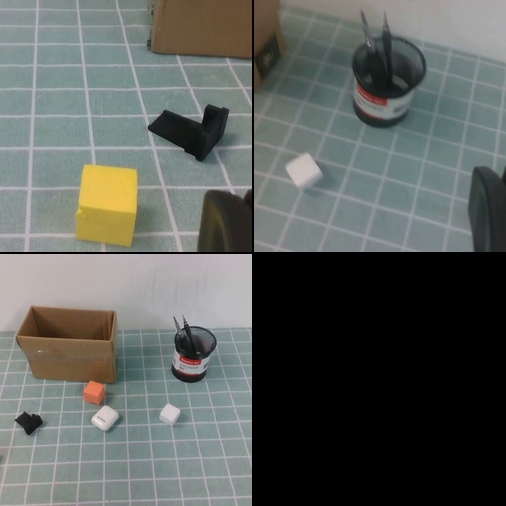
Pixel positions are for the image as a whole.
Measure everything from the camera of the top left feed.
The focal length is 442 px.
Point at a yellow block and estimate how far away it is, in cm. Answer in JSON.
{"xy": [106, 204], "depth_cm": 26.0}
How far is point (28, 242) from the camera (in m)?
0.28
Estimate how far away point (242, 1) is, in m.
0.40
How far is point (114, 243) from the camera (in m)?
0.28
